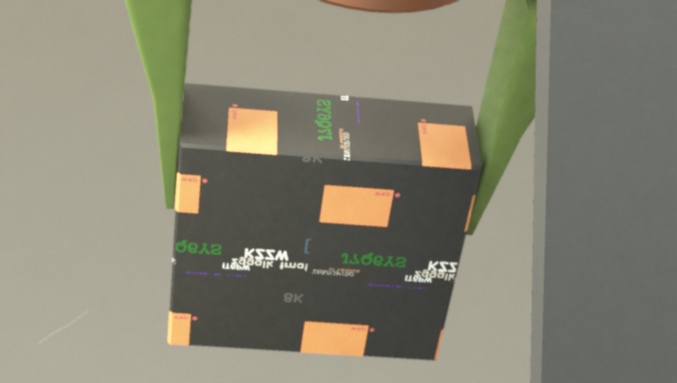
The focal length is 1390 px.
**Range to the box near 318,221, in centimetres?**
37.5 cm

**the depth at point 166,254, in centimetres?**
71.6 cm

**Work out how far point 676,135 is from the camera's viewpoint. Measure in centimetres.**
21.8 cm

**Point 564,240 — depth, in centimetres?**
22.9 cm

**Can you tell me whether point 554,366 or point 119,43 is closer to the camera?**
Point 554,366

